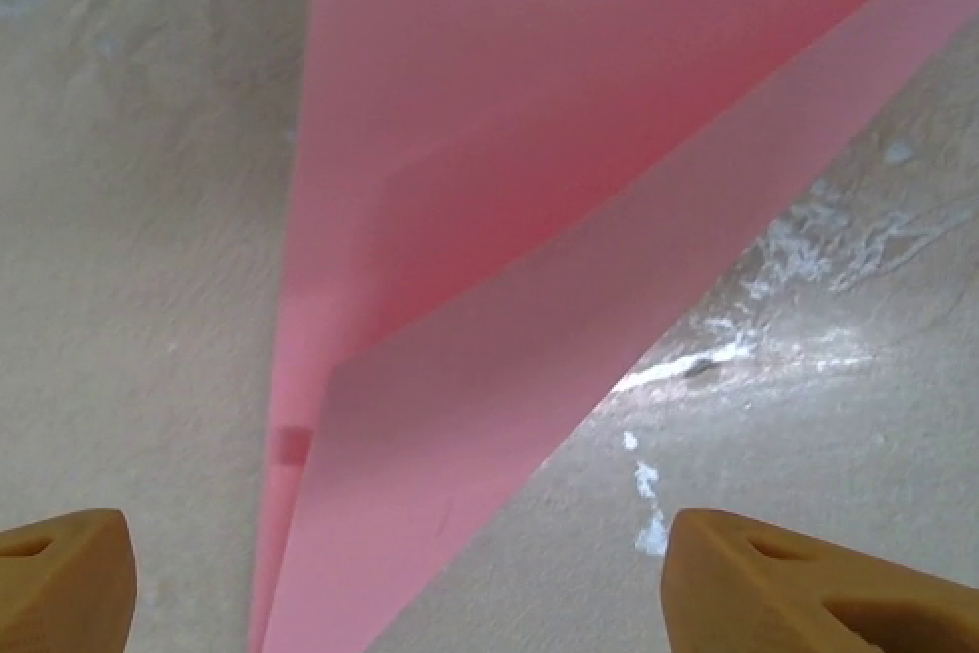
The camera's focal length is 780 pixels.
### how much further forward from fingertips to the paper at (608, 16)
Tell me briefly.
1.9 inches or so.

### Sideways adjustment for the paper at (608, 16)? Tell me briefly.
Looks like 1.2 inches to the right.

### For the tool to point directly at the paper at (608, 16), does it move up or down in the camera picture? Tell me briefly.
Camera frame says up.

